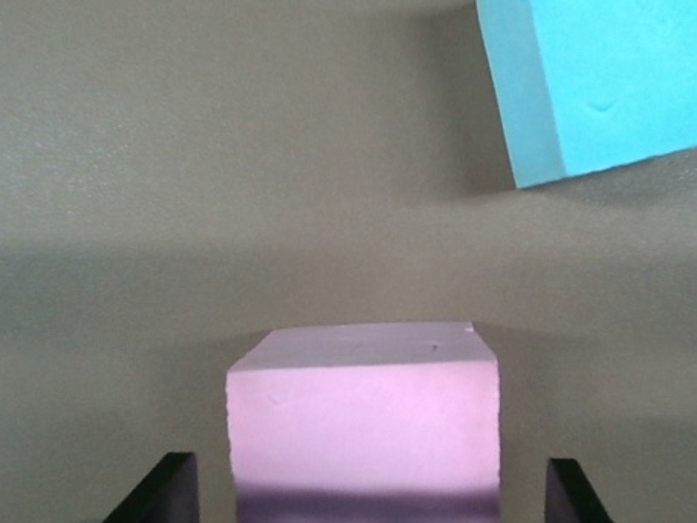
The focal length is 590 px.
direction to move the small matte pink foam cube at <366, 425> to reach the light-blue block at <638, 8>, left or right: right
Sliding the small matte pink foam cube at <366, 425> over to the light-blue block at <638, 8> would move it in the image in this vertical direction: up.
